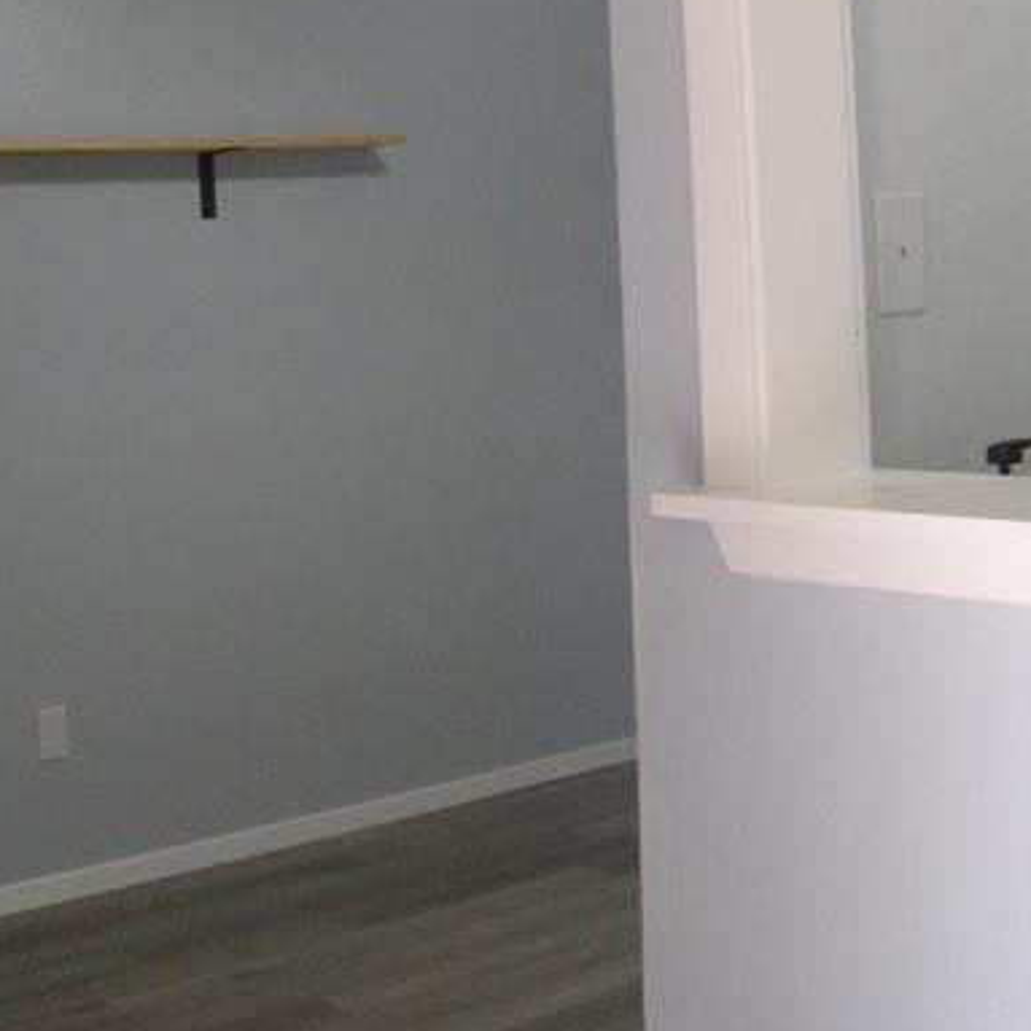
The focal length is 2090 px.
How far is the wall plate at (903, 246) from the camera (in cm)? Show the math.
Edges: (898, 190), (901, 317)
Physical size ≈ 12.0 cm
Apparent size = √((901 − 898)² + (317 − 190)²) = 127 px
Depth = focal length × physical size / apparent size = 2090 × 12.0 / 127 = 197.5 cm
